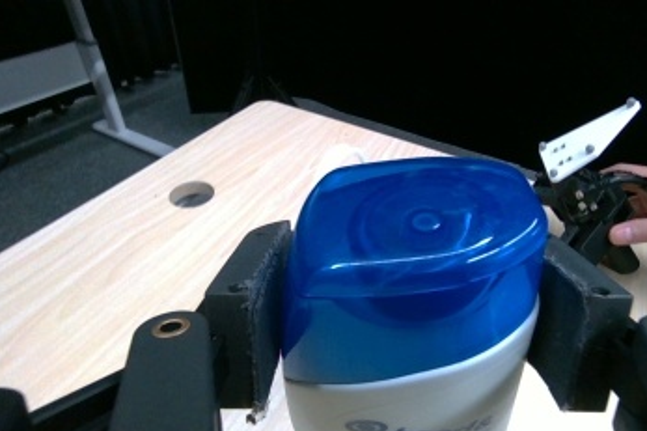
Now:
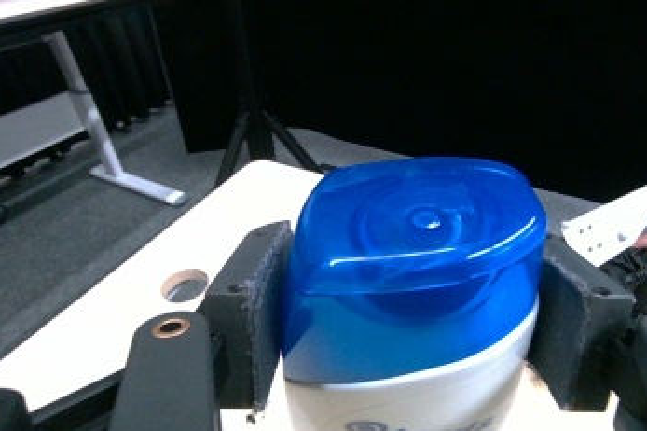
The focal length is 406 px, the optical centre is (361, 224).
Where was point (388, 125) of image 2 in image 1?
[390, 100]
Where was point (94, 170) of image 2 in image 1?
[96, 125]
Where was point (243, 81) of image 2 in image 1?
[250, 42]
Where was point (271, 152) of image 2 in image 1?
hidden
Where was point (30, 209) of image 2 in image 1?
[31, 157]
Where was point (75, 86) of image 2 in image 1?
[83, 36]
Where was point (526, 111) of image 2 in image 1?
[526, 92]
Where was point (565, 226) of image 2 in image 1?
[543, 147]
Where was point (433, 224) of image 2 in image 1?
moved
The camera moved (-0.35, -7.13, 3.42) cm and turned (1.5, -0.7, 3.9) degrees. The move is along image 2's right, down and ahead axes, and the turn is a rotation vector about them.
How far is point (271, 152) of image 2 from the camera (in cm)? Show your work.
In image 1: hidden, so can't triangulate
Depth by eye ≈ 156.4 cm
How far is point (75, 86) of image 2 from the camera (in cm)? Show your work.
In image 1: (83, 36)
Lens distortion: small
Without the rotation = (83, 36) rotated by (-1.5, 0.7, -3.9) degrees = (82, 69)
Parallax in y = 69 - 86 = -17 px
Pixels from centre = 69 - 224 = -155 px
Depth = (focal length × move down - pixels from centre × move ahead) / parallax = (406 × (-7.13) - (-155) × 3.42) / (-17) = (-2894.78 - (-530.1)) / (-17) = -2364.68 / (-17) = 139.1 cm
